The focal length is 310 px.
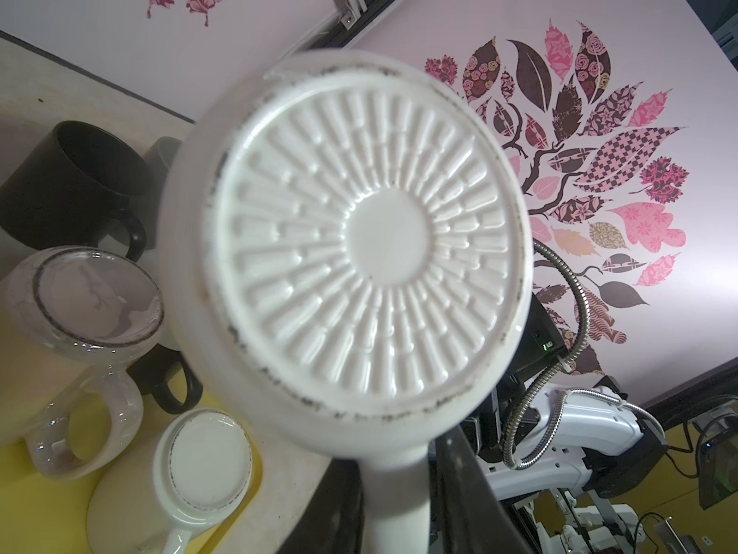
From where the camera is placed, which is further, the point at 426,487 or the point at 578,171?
the point at 578,171

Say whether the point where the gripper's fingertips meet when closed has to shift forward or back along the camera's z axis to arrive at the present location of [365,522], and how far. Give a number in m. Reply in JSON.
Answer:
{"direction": "back", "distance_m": 0.021}

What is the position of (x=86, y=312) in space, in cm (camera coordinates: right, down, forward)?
(-17.6, 2.0, 21.5)

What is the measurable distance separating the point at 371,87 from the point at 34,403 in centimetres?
28.1

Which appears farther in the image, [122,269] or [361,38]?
[361,38]

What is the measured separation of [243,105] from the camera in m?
0.058

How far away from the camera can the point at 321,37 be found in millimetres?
727

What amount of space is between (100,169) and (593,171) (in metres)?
0.799

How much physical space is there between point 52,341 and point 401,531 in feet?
0.733

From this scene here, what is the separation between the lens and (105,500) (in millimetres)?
254

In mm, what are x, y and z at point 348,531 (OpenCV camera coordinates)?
(-4, 51, 69)

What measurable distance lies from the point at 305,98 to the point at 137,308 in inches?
9.62

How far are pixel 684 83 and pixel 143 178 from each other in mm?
924

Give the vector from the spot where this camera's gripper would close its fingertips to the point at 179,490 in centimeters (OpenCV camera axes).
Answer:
(-14.0, 9.3, 14.3)

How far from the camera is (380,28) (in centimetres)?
70.6

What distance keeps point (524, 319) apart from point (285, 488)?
0.435m

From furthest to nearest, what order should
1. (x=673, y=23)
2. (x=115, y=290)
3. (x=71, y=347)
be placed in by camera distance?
(x=673, y=23) > (x=115, y=290) > (x=71, y=347)

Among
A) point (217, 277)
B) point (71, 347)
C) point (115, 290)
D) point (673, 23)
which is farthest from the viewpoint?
point (673, 23)

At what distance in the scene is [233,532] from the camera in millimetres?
335

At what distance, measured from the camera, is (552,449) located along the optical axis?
15.22 inches

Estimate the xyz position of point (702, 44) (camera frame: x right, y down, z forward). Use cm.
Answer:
(65.1, -42.4, 52.0)

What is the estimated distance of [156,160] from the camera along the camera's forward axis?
0.366 m

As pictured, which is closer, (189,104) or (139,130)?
(139,130)

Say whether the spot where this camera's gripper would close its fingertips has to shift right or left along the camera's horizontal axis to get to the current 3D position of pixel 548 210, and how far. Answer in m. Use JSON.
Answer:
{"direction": "right", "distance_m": 0.383}

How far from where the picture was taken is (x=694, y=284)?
22.10 inches

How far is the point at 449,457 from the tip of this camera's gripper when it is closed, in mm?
22

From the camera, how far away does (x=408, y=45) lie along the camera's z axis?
691 mm
